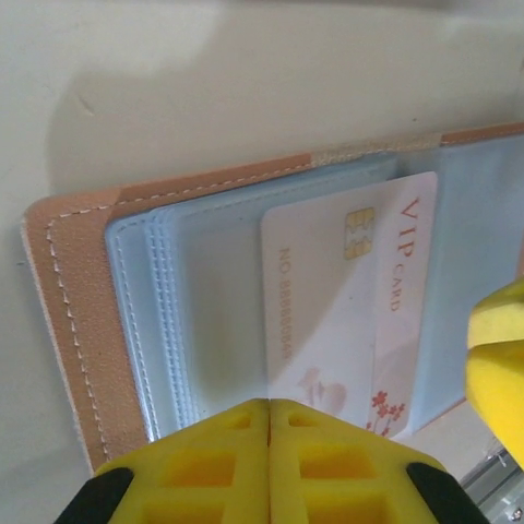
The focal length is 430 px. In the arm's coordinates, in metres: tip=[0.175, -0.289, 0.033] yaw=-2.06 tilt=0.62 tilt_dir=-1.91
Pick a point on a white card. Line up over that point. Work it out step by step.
White card: at (338, 317)
Going straight down, the gripper lands at: (254, 406)
Error right in the picture ~ 0.025 m
Error up in the picture ~ 0.015 m
Picture right, in the arm's axes = (cos(yaw), sin(yaw)) = (cos(-2.06), sin(-2.06)) = (-0.470, -0.883)
Picture up, in the arm's axes = (-sin(yaw), cos(yaw)) = (0.883, -0.470)
Move = error right * picture right + error up * picture up = 0.025 * (-0.470, -0.883) + 0.015 * (0.883, -0.470) = (0.001, -0.029) m
New position = tip + move = (0.175, -0.289) + (0.001, -0.029) = (0.176, -0.318) m
Length of the move = sqrt(0.001**2 + (-0.029)**2) = 0.029 m
Lined up to begin with (within 0.02 m)? 0.029 >= 0.02, so no
